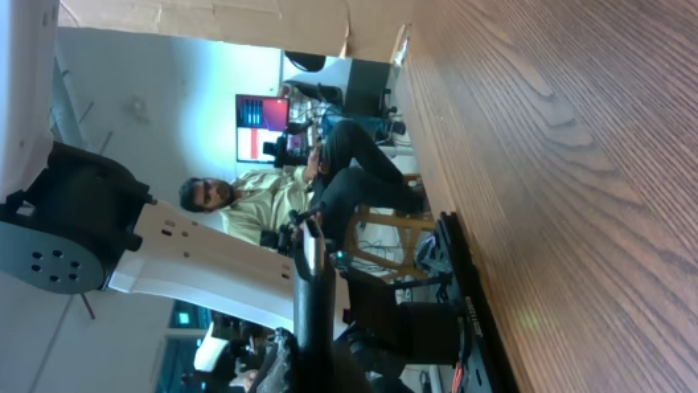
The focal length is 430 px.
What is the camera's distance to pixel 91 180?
306 mm

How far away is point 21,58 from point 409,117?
0.599 metres

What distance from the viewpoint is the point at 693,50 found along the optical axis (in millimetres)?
246

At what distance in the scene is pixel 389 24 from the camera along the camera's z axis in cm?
77.0

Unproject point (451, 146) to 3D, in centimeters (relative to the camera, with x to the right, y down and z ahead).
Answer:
(13.0, -6.4, 55.8)

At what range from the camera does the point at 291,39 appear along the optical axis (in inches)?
30.03

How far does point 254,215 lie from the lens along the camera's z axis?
203.6cm

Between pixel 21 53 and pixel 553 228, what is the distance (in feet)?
1.227

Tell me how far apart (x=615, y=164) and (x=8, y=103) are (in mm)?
370

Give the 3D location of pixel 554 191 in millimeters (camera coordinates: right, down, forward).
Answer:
(164, -4, 352)

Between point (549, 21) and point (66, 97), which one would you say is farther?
point (66, 97)

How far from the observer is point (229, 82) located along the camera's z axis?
3.320 metres

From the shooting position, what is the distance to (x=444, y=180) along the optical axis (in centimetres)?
57.5

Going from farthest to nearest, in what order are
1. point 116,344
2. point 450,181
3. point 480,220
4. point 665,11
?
point 116,344 → point 450,181 → point 480,220 → point 665,11

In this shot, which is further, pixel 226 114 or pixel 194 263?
pixel 226 114

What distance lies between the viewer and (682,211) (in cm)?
24.5

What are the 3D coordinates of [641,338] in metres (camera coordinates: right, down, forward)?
(0.175, 0.085, 0.263)

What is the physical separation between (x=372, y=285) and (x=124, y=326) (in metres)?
3.694

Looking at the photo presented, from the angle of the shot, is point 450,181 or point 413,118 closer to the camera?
point 450,181

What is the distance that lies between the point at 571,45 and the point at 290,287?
0.298 m

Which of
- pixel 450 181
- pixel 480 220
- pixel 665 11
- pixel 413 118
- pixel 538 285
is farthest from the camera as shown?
pixel 413 118

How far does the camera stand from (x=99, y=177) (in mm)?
313

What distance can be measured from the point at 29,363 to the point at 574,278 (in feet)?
12.087
